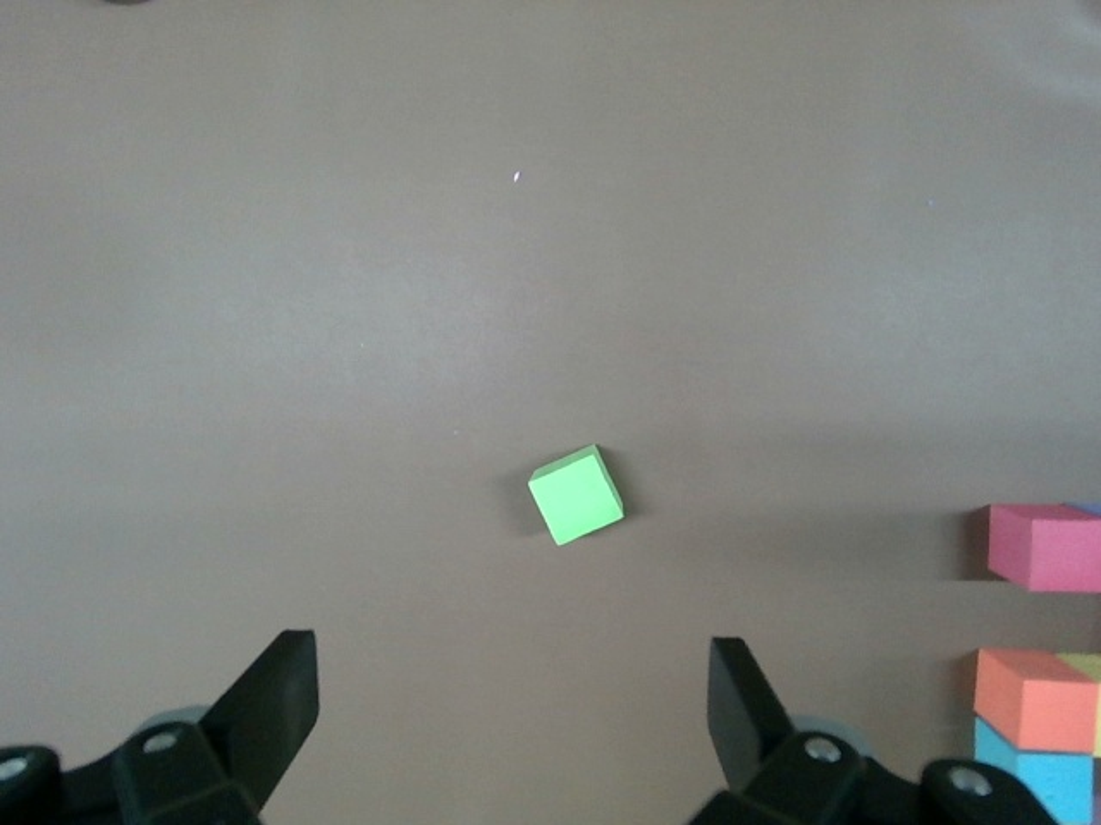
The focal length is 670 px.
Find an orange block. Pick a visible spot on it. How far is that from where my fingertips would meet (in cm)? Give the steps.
Where the fingertips would meet: at (514, 671), depth ~ 16.4 cm
Orange block: at (1034, 696), depth ~ 53.9 cm
Forward = object depth - fingertip depth = 53.9 - 16.4 = 37.5 cm
Right of the fingertips ~ 40.1 cm
Down from the fingertips ~ 16.4 cm
Straight-line distance = sqrt(forward**2 + right**2 + down**2) = sqrt(37.5**2 + 40.1**2 + 16.4**2) = 57.3 cm
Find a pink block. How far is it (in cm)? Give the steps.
Location: (1045, 545)
Opposite edges: (1045, 506), (1045, 590)
Size in the image = 590 - 506 = 84 px
Actual size ~ 7.0 cm
Distance = focal length * actual size / size in the image = 670 * 7.0 / 84 = 55.8 cm
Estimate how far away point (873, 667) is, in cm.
60.7
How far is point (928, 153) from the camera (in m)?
0.57
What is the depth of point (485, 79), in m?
0.59
